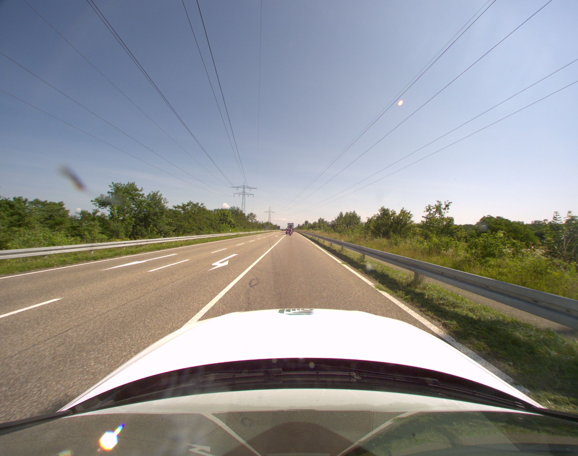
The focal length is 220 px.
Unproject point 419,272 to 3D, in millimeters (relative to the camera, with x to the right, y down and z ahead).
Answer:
(2994, 1062, 5121)

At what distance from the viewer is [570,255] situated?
24.6 ft

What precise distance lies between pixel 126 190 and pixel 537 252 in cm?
3392

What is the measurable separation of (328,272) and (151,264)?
24.6ft

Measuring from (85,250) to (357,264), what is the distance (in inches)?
495

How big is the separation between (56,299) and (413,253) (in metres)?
13.5

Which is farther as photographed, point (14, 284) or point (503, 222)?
point (503, 222)

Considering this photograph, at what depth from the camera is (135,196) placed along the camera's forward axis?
2671cm

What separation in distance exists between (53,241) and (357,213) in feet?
229

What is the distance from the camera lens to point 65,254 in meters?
9.84

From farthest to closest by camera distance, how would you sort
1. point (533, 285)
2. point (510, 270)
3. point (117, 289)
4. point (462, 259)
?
point (462, 259)
point (510, 270)
point (533, 285)
point (117, 289)

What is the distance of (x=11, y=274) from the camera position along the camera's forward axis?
7.18 metres

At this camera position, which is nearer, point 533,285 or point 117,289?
point 117,289

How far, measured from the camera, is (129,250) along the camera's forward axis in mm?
12644

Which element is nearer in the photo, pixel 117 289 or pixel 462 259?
pixel 117 289

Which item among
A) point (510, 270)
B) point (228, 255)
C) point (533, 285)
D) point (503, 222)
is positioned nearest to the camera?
point (533, 285)

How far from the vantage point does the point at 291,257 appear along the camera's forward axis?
437 inches

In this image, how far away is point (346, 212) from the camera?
74.4m

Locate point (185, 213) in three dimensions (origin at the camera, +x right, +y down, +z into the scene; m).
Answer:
(-16.58, -2.04, 33.26)

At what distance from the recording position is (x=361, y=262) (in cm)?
901

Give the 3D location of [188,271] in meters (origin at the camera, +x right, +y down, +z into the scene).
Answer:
(-3.72, 1.57, 7.70)

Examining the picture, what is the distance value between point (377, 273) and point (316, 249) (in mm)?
8648

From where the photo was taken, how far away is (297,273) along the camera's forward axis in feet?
23.5
